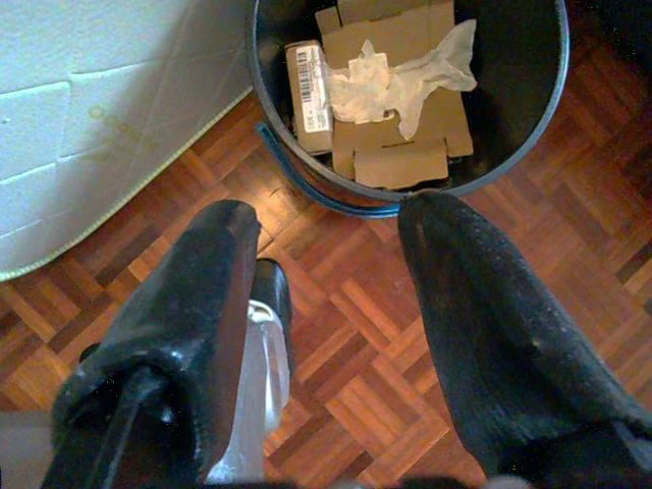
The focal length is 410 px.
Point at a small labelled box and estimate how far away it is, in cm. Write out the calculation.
Pixel: (307, 61)
Opposite edges: (303, 42), (317, 154)
Size in the image = √((317 - 303)² + (154 - 42)²) = 113 px
True size ≈ 13.2 cm
Distance from the camera = focal length × true size / size in the image = 410 × 13.2 / 113 = 47.9 cm
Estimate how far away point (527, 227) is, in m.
0.68
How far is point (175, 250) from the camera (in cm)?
7.2
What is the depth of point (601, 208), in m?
0.69
